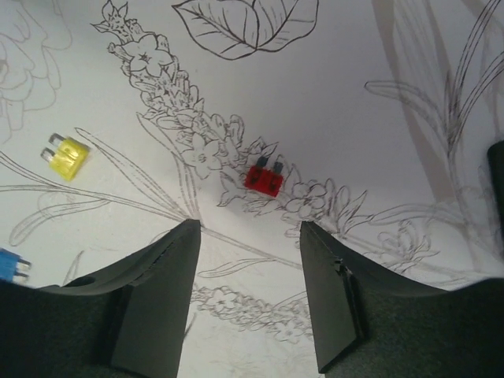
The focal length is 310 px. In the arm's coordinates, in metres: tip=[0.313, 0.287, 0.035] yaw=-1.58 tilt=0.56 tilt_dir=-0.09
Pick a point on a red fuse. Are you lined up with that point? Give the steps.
Red fuse: at (263, 180)
Where the gripper would land: (242, 208)
Gap right in the image ~ 0.012 m
Gap up in the image ~ 0.016 m
Image right, in the arm's axes = (cos(yaw), sin(yaw)) = (cos(-1.58), sin(-1.58)) = (-0.009, -1.000)
Image up, in the arm's axes = (-sin(yaw), cos(yaw)) = (1.000, -0.009)
Move = gap right * image right + gap up * image up = 0.012 * (-0.009, -1.000) + 0.016 * (1.000, -0.009) = (0.016, -0.012) m
Goal = tip + move = (0.313, 0.287) + (0.016, -0.012) = (0.329, 0.275) m
Distance to move = sqrt(0.016**2 + (-0.012)**2) = 0.02000 m
Lined up (within 0.02 m)? 0.02000 >= 0.02, so no
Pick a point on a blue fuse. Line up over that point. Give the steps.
Blue fuse: at (12, 265)
Where the gripper would land: (242, 208)
Gap right in the image ~ -0.135 m
Gap up in the image ~ -0.034 m
Image right, in the arm's axes = (cos(yaw), sin(yaw)) = (cos(-1.58), sin(-1.58)) = (-0.009, -1.000)
Image up, in the arm's axes = (-sin(yaw), cos(yaw)) = (1.000, -0.009)
Move = gap right * image right + gap up * image up = -0.135 * (-0.009, -1.000) + (-0.034) * (1.000, -0.009) = (-0.033, 0.135) m
Goal = tip + move = (0.313, 0.287) + (-0.033, 0.135) = (0.280, 0.422) m
Distance to move = sqrt((-0.033)**2 + 0.135**2) = 0.139 m
Lined up already (within 0.02 m)? 0.139 >= 0.02, so no
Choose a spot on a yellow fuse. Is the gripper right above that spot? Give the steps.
Yellow fuse: at (71, 153)
Where the gripper would land: (242, 208)
Gap right in the image ~ -0.087 m
Gap up in the image ~ 0.032 m
Image right, in the arm's axes = (cos(yaw), sin(yaw)) = (cos(-1.58), sin(-1.58)) = (-0.009, -1.000)
Image up, in the arm's axes = (-sin(yaw), cos(yaw)) = (1.000, -0.009)
Move = gap right * image right + gap up * image up = -0.087 * (-0.009, -1.000) + 0.032 * (1.000, -0.009) = (0.033, 0.087) m
Goal = tip + move = (0.313, 0.287) + (0.033, 0.087) = (0.346, 0.374) m
Distance to move = sqrt(0.033**2 + 0.087**2) = 0.093 m
Lined up (within 0.02 m)? 0.093 >= 0.02, so no
